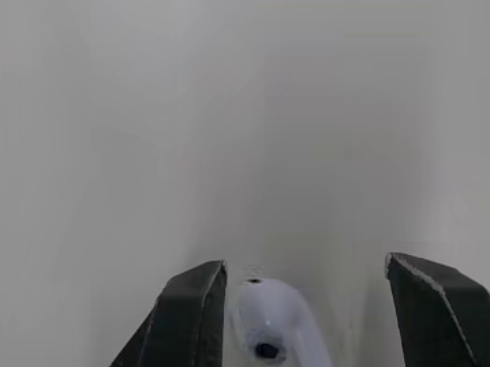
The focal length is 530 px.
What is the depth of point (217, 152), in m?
0.113
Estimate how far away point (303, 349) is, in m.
0.107
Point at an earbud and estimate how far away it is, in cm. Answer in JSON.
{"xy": [275, 318], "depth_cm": 10.7}
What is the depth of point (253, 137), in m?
0.113
